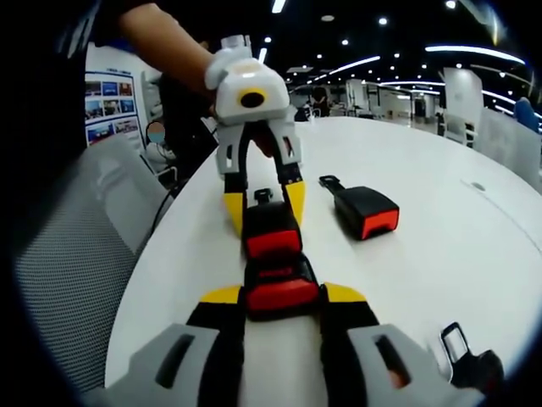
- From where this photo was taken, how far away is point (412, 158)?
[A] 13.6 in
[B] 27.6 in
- A
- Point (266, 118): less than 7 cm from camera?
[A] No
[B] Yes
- A
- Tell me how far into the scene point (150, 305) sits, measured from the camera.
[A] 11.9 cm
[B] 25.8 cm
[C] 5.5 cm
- A
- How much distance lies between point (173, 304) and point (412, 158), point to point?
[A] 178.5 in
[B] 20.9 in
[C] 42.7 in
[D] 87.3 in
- B
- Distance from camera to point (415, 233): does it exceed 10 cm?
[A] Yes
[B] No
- A
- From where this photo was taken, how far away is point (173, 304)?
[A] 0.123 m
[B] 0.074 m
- A
